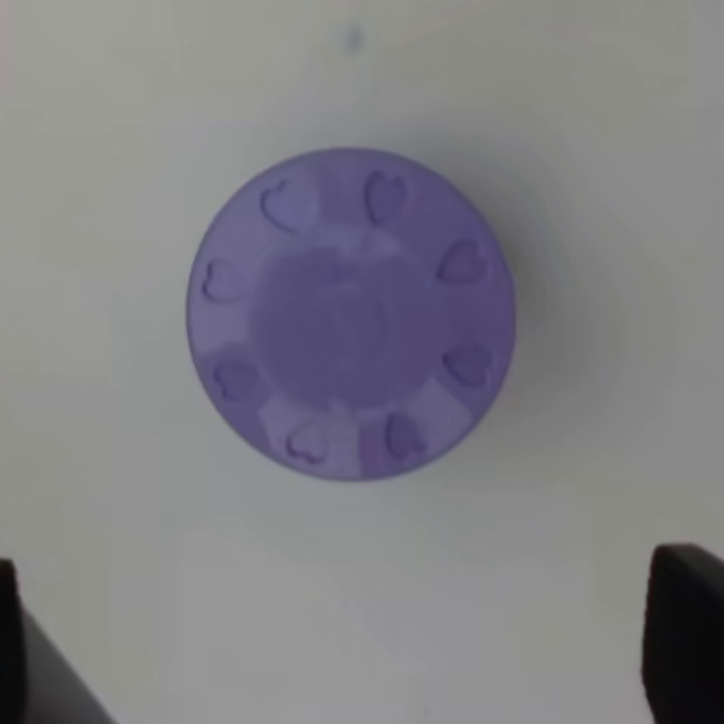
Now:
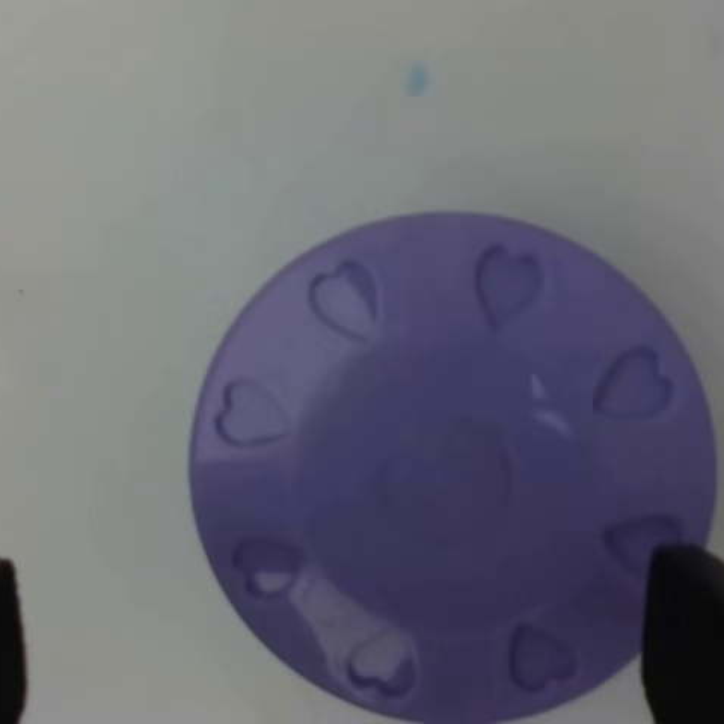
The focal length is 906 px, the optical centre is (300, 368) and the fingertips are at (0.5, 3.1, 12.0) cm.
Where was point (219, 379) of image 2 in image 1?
[203, 259]
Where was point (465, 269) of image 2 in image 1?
[357, 187]
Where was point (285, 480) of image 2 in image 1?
[246, 322]
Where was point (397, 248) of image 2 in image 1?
[315, 171]
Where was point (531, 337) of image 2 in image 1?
[399, 232]
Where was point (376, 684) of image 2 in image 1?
[304, 455]
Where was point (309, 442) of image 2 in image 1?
[261, 299]
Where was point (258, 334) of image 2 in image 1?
[228, 228]
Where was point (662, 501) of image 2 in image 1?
[479, 337]
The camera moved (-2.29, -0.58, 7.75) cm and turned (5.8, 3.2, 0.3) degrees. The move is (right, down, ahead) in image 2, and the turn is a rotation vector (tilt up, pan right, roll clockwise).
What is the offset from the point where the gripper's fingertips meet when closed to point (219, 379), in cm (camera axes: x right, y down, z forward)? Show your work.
In image 1: (203, 259)
Lens distortion: small
With the camera's turn undone = (203, 259) rotated by (-5.8, -3.2, -0.3) degrees = (152, 351)
Parallax in x = 152 - 219 = -67 px
Pixels from centre = 152 - 300 = -148 px
Depth = (focal length * move right - pixels from centre * move ahead) / parallax = (906 * (-2.29) - (-148) * 7.75) / (-67) = (-2074.74 - (-1147)) / (-67) = -927.74 / (-67) = 13.8 cm
Right of the camera = (x - centre x) * depth / focal length = (219 - 300) * 13.8 / 906 = -1.2 cm
Down from the camera = (y - centre y) * depth / focal length = (379 - 368) * 13.8 / 906 = 0.2 cm
Offset = (right, down, depth) - fingertips = (-1.2, 0.2, 13.8) - (0.5, 3.1, 12.0) = (-1.7, -2.9, 1.8) cm
Would closing now pinch that exact spot? no
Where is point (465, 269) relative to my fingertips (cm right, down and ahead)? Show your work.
In image 1: (357, 187)
Lens distortion: small
With the camera's turn undone = (357, 187) rotated by (-5.8, -3.2, -0.3) degrees = (305, 281)
Parallax in x = 305 - 465 = -160 px
Pixels from centre = 305 - 300 = 5 px
Depth = (focal length * move right - pixels from centre * move ahead) / parallax = (906 * (-2.29) - 5 * 7.75) / (-160) = (-2074.74 - 38.75) / (-160) = -2113.49 / (-160) = 13.2 cm
Right of the camera = (x - centre x) * depth / focal length = (465 - 300) * 13.2 / 906 = 2.4 cm
Down from the camera = (y - centre y) * depth / focal length = (269 - 368) * 13.2 / 906 = -1.4 cm
Offset = (right, down, depth) - fingertips = (2.4, -1.4, 13.2) - (0.5, 3.1, 12.0) = (1.9, -4.5, 1.2) cm
Would closing now pinch that exact spot? no
